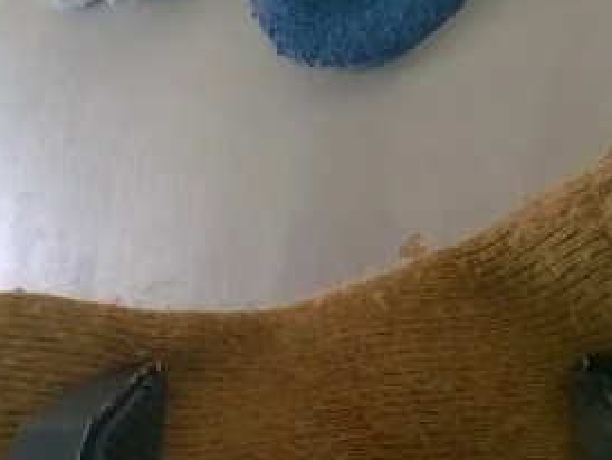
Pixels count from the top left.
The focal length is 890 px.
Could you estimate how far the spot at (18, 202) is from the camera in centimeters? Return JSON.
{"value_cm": 33}
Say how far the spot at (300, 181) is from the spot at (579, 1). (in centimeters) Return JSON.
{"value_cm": 7}
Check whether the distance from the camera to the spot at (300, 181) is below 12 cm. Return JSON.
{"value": false}
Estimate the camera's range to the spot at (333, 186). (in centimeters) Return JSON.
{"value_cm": 18}
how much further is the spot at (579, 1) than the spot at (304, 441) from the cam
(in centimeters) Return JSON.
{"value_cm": 4}
